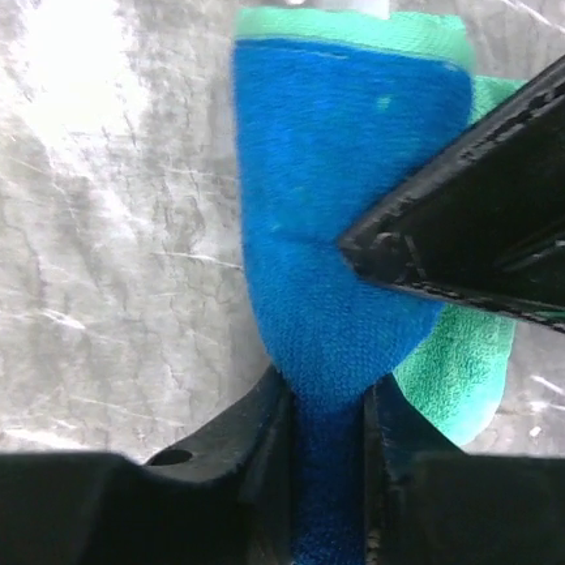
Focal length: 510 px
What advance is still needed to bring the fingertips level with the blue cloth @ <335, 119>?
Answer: 1.9 cm
